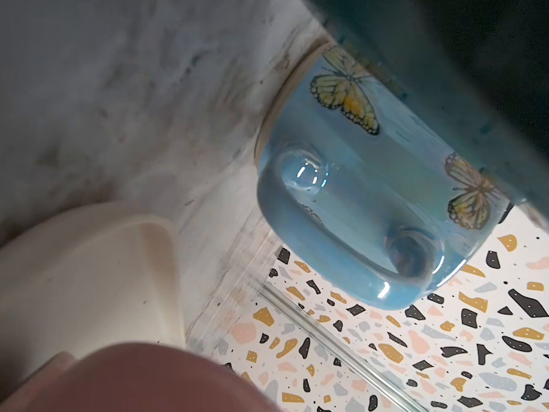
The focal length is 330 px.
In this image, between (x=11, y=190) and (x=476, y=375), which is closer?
(x=11, y=190)

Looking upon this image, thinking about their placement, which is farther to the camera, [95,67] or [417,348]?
[417,348]

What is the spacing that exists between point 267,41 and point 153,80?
52mm

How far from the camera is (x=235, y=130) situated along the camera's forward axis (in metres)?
0.149

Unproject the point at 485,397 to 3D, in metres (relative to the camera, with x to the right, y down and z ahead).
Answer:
(0.428, 0.361, 0.593)

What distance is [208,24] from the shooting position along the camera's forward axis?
3.87 inches

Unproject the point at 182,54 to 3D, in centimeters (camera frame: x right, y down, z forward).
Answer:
(-2.4, -3.7, 9.7)

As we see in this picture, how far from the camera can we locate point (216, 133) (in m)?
0.137

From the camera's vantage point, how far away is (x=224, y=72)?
0.387 ft

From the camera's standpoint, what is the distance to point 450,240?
0.140 metres

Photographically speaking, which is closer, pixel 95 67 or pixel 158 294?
pixel 95 67

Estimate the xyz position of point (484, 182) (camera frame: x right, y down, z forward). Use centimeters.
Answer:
(9.4, -0.9, 14.2)

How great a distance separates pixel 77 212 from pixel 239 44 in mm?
69

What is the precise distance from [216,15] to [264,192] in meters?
0.059

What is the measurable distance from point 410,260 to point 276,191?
6.0 cm

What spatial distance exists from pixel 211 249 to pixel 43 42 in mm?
166

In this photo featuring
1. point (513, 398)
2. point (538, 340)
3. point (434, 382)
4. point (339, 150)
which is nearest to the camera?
point (339, 150)

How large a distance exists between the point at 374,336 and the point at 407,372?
0.125 meters

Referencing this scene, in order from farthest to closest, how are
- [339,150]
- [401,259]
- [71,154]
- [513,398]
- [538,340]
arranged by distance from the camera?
[513,398] > [538,340] > [339,150] > [401,259] > [71,154]

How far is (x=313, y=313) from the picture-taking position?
2.662 ft

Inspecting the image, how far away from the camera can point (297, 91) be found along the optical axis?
0.158 m

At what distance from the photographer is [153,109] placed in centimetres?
9.9

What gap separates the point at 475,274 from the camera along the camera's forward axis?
1.453ft
